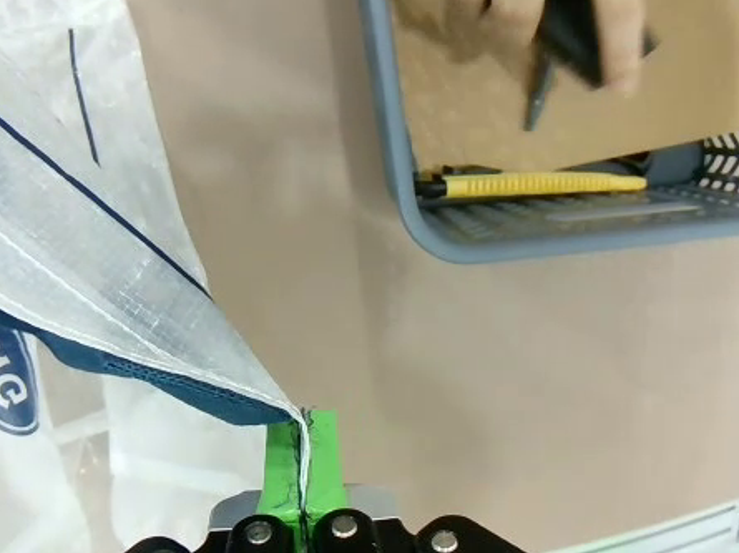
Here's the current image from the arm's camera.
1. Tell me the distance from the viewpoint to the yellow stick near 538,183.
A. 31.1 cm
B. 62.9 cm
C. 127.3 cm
A
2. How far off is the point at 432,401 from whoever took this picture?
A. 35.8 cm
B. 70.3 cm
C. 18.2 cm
A
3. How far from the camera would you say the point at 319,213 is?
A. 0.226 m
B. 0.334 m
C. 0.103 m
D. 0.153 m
B
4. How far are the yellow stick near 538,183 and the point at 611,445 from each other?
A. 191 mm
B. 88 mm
A
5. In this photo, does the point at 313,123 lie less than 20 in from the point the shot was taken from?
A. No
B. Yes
B
